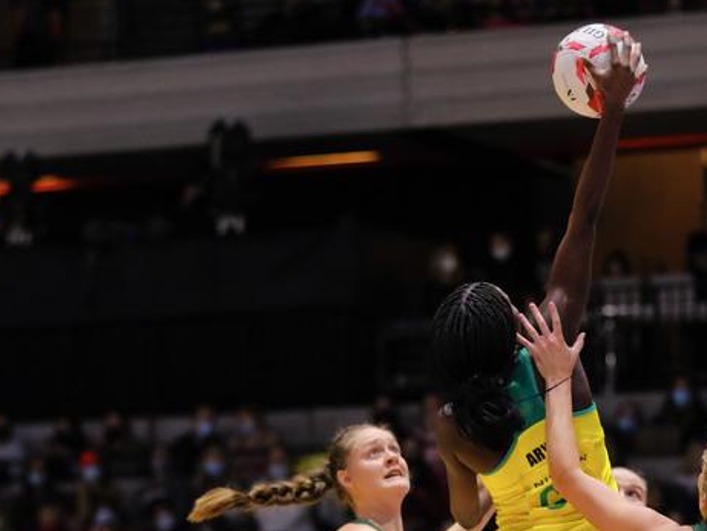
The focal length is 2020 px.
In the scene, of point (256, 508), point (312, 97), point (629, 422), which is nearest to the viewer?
point (256, 508)

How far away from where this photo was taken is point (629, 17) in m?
18.0

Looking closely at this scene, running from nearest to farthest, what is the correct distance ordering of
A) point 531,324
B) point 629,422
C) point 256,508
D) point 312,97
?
point 531,324
point 256,508
point 629,422
point 312,97

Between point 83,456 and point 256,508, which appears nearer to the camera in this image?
point 256,508

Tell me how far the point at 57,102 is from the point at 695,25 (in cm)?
666

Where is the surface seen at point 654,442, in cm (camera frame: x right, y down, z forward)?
(239, 141, 1601)

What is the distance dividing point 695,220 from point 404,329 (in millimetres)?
5970

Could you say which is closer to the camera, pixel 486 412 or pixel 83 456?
pixel 486 412

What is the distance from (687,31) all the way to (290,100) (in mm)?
4001

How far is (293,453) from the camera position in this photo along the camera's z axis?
17644 mm

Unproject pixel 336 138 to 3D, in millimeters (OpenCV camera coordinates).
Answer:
(-171, -1284, 20511)

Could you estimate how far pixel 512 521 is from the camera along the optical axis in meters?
5.82

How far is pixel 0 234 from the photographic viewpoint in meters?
21.8

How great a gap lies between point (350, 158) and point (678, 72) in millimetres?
5207

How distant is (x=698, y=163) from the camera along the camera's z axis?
2355 cm

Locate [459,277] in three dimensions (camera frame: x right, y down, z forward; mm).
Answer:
(998, 108, 19028)

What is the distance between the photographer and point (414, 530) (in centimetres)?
1429

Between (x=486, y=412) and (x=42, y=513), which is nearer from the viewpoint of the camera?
(x=486, y=412)

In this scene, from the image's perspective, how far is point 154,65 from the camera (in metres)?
20.2

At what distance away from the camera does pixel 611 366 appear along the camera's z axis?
1756 centimetres

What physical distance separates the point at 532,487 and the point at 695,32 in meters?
12.7

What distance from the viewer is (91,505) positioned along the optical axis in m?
17.1

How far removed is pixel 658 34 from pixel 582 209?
12710mm
